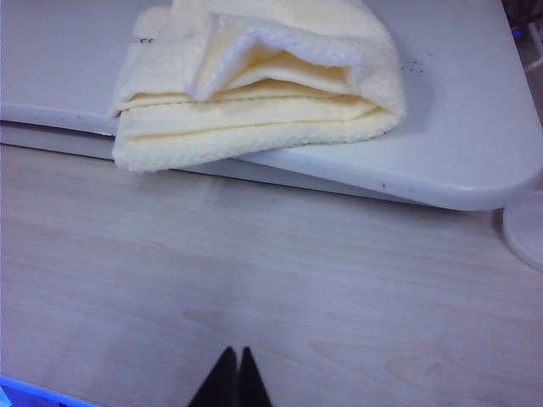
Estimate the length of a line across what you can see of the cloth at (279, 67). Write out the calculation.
Real size ≈ 18.0 cm
Edge pixels: (115, 92), (395, 51)
Size in the image = √((395 − 115)² + (92 − 51)²) = 283 px
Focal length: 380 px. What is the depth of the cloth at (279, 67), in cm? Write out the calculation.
Distance from the camera = focal length × real size ÷ size in the image = 380 × 18.0 ÷ 283 = 24.2 cm
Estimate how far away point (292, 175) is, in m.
0.27
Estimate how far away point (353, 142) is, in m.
0.23
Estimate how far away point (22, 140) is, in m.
0.33
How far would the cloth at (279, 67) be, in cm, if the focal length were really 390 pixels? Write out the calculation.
Distance from the camera = focal length × real size ÷ size in the image = 390 × 18.0 ÷ 283 = 24.8 cm
